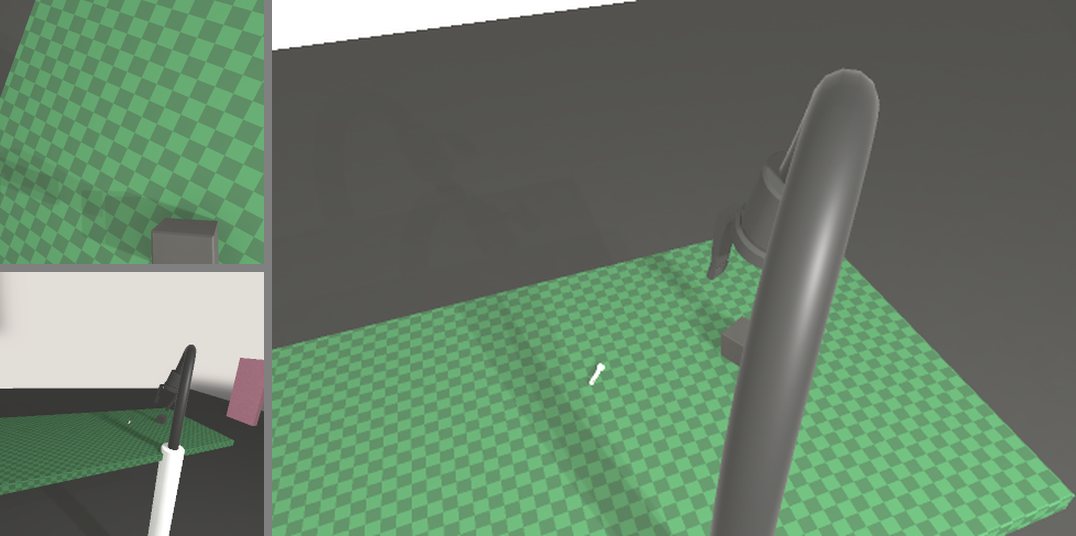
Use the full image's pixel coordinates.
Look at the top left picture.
Prompt: If I'm looking through this camera, how far away is the block seen at (184, 255)?
[A] 7.8 cm
[B] 3.8 cm
[C] 16.4 cm
Response: C

Prompt: Could you tell me how far apart the spot at (74, 231) and the block seen at (184, 255) really are?
[A] 11.8 cm
[B] 6.9 cm
Response: A

Prompt: Let me know the depth of the spot at (255, 23).
[A] 20.0 cm
[B] 10.5 cm
Response: A

Prompt: What's the range from the camera to the spot at (117, 45)?
[A] 39.4 cm
[B] 24.1 cm
Response: B

Prompt: How far from the spot at (255, 23) is the spot at (113, 8)?
[A] 12.1 cm
[B] 7.2 cm
Response: A

Prompt: Could you check which is nearer to the camera, the spot at (62, 100) or the spot at (229, 80)?
[A] the spot at (229, 80)
[B] the spot at (62, 100)
Response: A

Prompt: How far does the spot at (74, 231) lie from the point of view of this shot?
[A] 24.2 cm
[B] 62.9 cm
[C] 101.4 cm
[D] 39.0 cm
Response: A

